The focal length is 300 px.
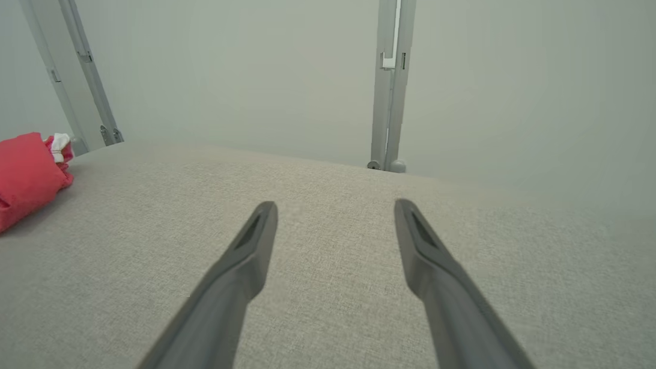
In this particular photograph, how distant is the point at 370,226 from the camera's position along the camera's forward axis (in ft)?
1.045

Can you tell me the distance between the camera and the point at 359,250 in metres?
0.285

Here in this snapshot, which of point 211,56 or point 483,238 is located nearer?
point 483,238

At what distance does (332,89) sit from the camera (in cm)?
74.6

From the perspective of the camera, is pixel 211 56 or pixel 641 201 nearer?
pixel 641 201

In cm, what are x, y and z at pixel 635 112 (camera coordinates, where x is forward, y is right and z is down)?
(56.3, 60.3, -14.1)

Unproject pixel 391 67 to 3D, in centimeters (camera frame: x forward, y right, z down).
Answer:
(68.0, 14.7, -26.8)

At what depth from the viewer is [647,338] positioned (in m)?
0.208

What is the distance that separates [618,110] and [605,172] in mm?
137

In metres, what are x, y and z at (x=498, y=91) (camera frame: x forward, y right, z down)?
(0.633, 0.365, -0.198)

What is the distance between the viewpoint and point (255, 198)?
1.214 ft

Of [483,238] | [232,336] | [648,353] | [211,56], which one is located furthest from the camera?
[211,56]

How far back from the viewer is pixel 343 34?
0.678 meters

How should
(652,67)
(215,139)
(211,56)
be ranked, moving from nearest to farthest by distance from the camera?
(652,67), (211,56), (215,139)

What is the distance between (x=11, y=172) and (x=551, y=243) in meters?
0.599

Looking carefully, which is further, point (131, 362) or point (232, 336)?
point (131, 362)

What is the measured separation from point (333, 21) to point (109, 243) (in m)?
0.616

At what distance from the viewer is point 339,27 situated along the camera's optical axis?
67.3cm

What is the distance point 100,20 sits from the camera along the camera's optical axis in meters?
0.881

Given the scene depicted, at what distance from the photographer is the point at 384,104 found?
0.723 m

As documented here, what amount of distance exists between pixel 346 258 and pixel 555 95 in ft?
1.989

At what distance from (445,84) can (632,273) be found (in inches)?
19.75

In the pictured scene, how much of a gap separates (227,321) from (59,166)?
0.511 metres
